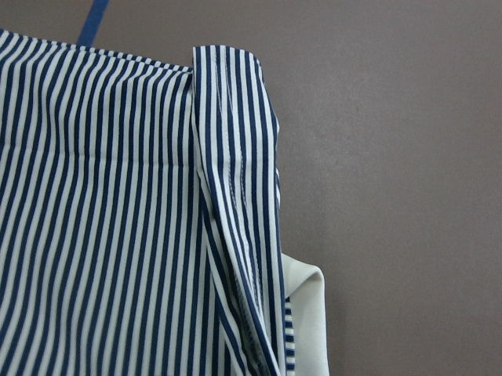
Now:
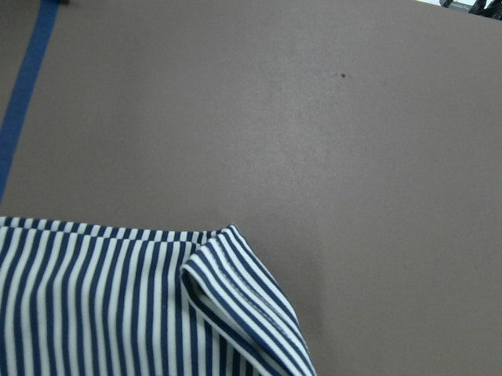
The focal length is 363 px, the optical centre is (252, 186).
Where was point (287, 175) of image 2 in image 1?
[309, 46]
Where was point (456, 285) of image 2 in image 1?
[451, 143]
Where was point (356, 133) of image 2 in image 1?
[370, 24]
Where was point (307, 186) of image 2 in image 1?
[324, 56]
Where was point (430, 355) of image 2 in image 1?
[423, 190]
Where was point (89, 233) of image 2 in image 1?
[152, 65]
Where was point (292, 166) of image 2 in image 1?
[313, 41]
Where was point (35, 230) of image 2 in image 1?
[114, 58]
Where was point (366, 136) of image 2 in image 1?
[379, 27]
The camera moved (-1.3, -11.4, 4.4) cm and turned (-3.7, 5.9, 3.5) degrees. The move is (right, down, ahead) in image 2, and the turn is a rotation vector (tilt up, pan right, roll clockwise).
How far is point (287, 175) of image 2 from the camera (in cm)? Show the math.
In image 1: (309, 46)
Lens distortion: small
Corrected for the turn = (309, 46) rotated by (3.7, -5.9, -3.5) degrees = (263, 18)
Shift in y = 18 - 175 = -157 px
Pixels from centre = 18 - 186 = -168 px
Depth = (focal length * move down - pixels from centre * move ahead) / shift = (363 * (-11.4) - (-168) * 4.4) / (-157) = (-4138.2 - (-739.2)) / (-157) = -3399 / (-157) = 21.6 cm
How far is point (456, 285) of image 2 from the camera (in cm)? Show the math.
In image 1: (451, 143)
Lens distortion: small
Corrected for the turn = (451, 143) rotated by (3.7, -5.9, -3.5) degrees = (403, 111)
Shift in y = 111 - 285 = -174 px
Pixels from centre = 111 - 186 = -75 px
Depth = (focal length * move down - pixels from centre * move ahead) / shift = (363 * (-11.4) - (-75) * 4.4) / (-174) = (-4138.2 - (-330)) / (-174) = -3808.2 / (-174) = 21.9 cm
